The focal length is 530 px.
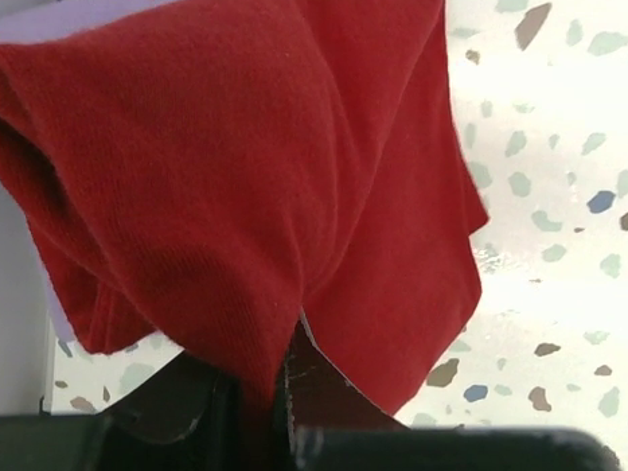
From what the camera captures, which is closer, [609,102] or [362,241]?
[362,241]

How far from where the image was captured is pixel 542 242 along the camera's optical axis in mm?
327

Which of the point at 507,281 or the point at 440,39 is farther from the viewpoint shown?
the point at 507,281

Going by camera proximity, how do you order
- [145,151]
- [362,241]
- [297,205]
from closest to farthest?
[145,151]
[297,205]
[362,241]

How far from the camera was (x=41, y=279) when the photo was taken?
38.0 centimetres

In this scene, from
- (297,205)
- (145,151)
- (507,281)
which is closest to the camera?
(145,151)

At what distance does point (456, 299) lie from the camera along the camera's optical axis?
1.061 ft

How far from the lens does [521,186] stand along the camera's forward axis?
32.0 cm

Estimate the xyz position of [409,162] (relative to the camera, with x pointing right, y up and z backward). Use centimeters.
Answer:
(5.3, 4.1, -29.3)

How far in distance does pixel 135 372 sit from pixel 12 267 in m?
0.114

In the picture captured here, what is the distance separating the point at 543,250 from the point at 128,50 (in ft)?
0.959

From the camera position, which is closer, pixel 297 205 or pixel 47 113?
pixel 47 113

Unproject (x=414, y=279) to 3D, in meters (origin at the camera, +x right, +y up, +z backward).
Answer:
(0.057, -0.025, -0.299)

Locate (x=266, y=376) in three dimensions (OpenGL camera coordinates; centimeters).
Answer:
(-0.8, -2.4, -9.0)

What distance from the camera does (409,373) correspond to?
11.70 inches

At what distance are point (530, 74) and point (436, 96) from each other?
0.191 ft

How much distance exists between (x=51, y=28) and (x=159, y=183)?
0.818ft

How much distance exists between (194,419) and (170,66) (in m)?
0.068

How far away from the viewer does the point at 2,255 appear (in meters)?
0.346

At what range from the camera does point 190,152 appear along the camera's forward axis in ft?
0.338

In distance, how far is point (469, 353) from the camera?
1.144 ft

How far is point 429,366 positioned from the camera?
0.313 meters
